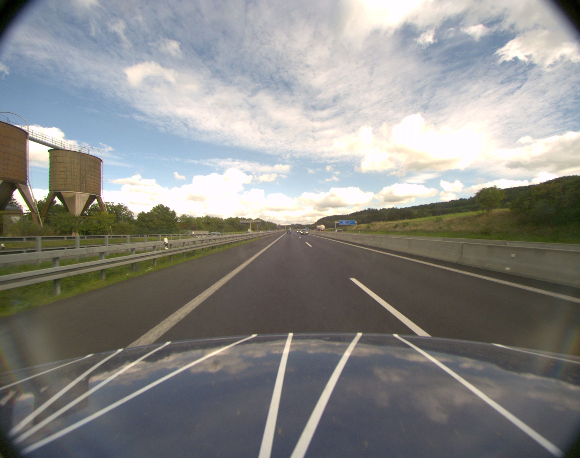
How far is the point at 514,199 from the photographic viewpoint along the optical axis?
27.2 m

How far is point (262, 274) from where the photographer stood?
7716 mm

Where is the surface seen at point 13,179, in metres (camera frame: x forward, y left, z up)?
(25.81, 35.24, 6.55)

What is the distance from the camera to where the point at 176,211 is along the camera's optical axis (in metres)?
77.8

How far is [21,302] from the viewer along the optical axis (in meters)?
5.07

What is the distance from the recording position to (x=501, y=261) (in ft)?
20.8

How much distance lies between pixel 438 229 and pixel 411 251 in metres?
31.9

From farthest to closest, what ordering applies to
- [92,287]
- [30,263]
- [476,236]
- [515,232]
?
[476,236], [515,232], [92,287], [30,263]

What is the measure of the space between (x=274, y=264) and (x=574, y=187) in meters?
30.9

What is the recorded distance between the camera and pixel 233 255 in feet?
45.7

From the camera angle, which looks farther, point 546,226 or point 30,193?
point 30,193

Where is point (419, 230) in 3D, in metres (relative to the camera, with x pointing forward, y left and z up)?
(41.07, -25.84, 0.11)

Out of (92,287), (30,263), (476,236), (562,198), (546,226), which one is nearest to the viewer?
(30,263)

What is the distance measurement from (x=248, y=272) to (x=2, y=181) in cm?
3834

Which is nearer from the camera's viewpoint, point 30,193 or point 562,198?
point 562,198

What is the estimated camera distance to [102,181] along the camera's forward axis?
38337 millimetres

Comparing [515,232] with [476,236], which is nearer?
[515,232]

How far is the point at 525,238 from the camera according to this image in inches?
857

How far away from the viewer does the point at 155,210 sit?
74.4m

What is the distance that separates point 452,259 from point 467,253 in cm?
68

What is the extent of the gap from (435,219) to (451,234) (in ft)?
35.3

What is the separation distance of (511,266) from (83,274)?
1257 centimetres

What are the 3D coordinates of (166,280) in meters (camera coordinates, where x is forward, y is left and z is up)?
(7.24, 4.43, -1.73)
